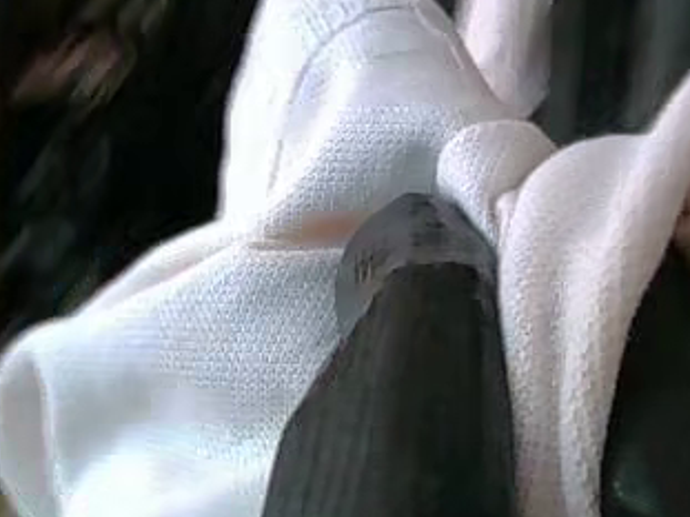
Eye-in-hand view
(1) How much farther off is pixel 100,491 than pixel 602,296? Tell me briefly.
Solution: Pixel 100,491 is 6.3 centimeters farther back.
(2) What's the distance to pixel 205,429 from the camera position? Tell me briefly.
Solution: Roughly 11.6 centimeters from the viewpoint.
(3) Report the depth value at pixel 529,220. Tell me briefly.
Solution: Estimated at 7.1 centimeters.
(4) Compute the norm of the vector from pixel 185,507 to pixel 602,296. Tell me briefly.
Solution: Estimated: 6.9 centimeters.
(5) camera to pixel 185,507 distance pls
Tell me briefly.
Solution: Roughly 11.5 centimeters from the viewpoint.
